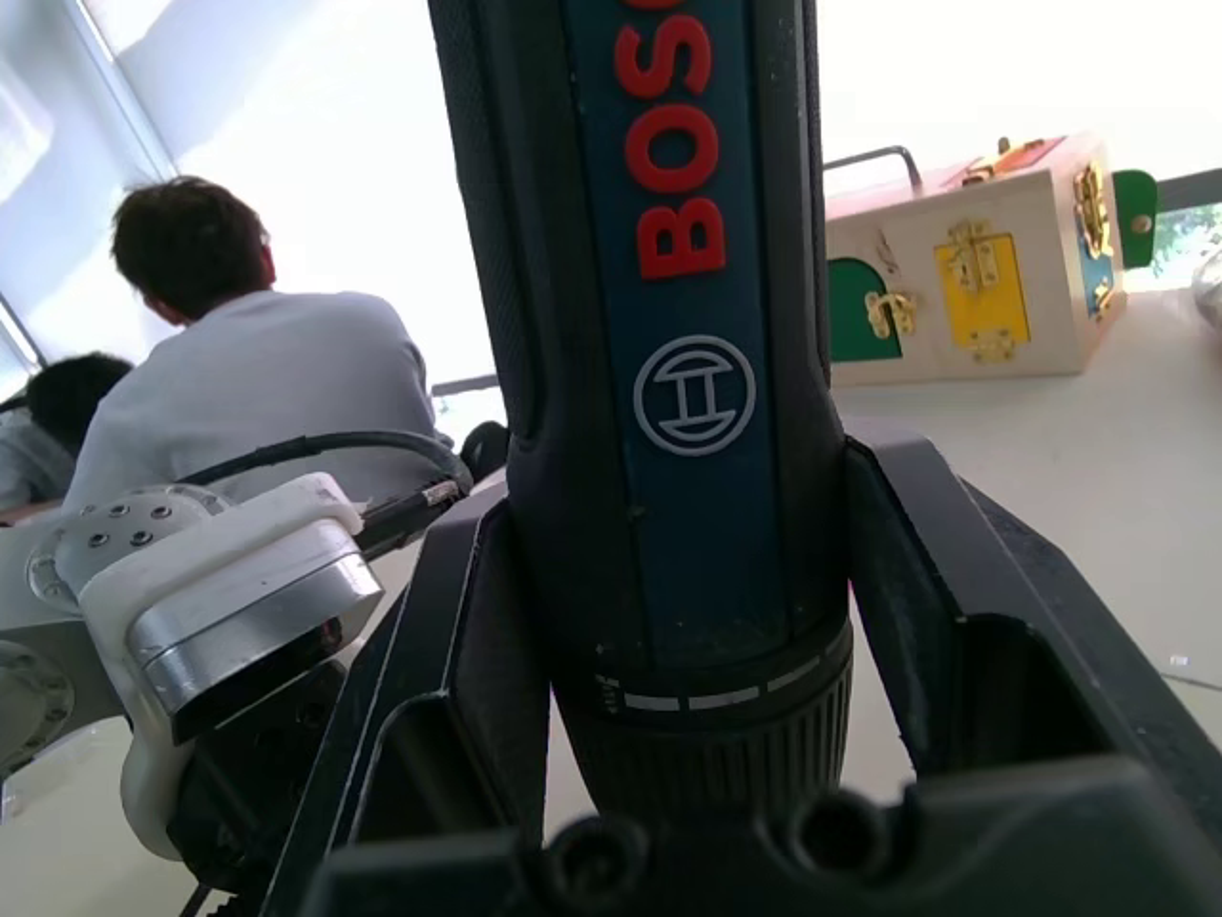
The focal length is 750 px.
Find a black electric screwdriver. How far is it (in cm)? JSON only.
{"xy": [638, 134], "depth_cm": 6.0}
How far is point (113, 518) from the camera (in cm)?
21.9
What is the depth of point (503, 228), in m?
0.066
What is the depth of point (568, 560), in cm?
7.7
